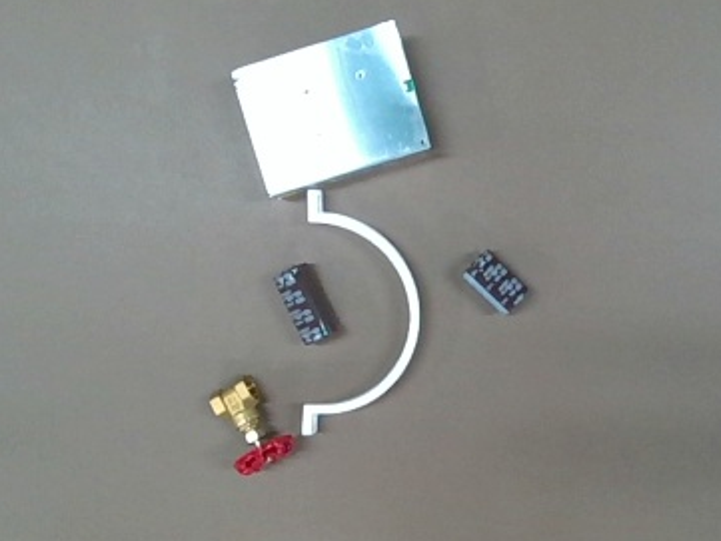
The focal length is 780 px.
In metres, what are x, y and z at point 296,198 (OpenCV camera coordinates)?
(-0.051, -0.058, 0.641)

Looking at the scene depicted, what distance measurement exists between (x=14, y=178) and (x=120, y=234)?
0.10 m

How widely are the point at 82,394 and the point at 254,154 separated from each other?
0.823 ft

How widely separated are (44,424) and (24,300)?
0.11 metres

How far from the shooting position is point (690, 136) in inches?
23.79

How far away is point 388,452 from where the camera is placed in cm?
64.4

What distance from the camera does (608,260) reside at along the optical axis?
2.022 ft

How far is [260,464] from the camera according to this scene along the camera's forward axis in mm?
625

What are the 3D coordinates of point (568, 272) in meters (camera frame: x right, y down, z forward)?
(0.169, 0.002, 0.620)

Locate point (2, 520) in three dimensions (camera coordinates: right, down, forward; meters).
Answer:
(-0.311, 0.218, 0.684)

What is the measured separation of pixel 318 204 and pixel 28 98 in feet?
0.84

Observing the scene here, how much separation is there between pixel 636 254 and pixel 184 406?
395 mm

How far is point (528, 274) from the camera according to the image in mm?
624

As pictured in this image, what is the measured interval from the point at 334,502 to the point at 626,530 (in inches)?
9.76

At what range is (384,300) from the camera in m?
0.64

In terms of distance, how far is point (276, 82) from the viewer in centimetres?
60.0

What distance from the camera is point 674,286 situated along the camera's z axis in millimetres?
612

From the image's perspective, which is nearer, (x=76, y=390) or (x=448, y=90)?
(x=448, y=90)

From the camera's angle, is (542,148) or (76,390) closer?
(542,148)

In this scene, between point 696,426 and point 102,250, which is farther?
point 102,250

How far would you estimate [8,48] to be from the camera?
660 millimetres
